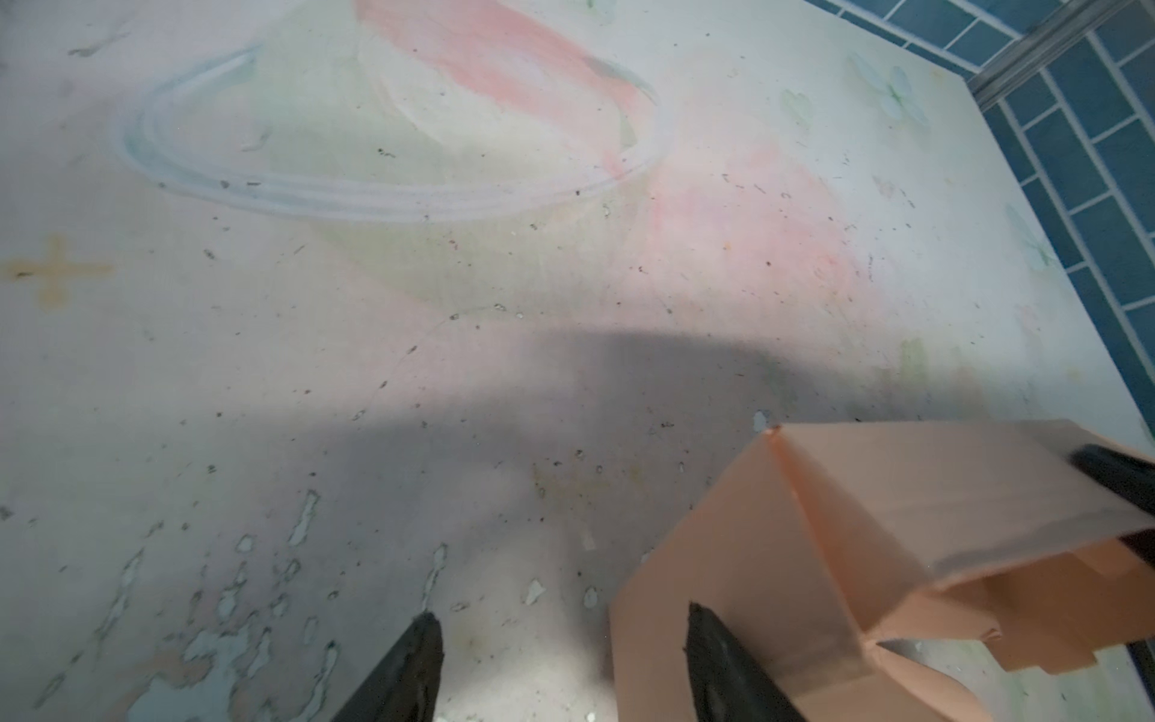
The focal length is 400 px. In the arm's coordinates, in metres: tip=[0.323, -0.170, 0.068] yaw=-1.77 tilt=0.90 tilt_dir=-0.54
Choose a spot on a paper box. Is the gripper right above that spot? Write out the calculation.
Paper box: pixel (860, 535)
Spot straight below the gripper: (501, 593)
Error right in the picture ≈ 0.039 m
Error up in the picture ≈ 0.016 m
Picture right, in the arm's axes = (cos(yaw), sin(yaw)) = (cos(-1.77), sin(-1.77)) = (-0.198, -0.980)
Picture up, in the arm's axes = (-sin(yaw), cos(yaw)) = (0.980, -0.198)
Move = error right * picture right + error up * picture up = 0.039 * (-0.198, -0.980) + 0.016 * (0.980, -0.198) = (0.008, -0.041) m
Goal = tip + move = (0.323, -0.170) + (0.008, -0.041) = (0.331, -0.211) m
Length of the move = sqrt(0.008^2 + (-0.041)^2) = 0.042 m
Lined up (within 0.02 m)? 0.042 >= 0.02, so no
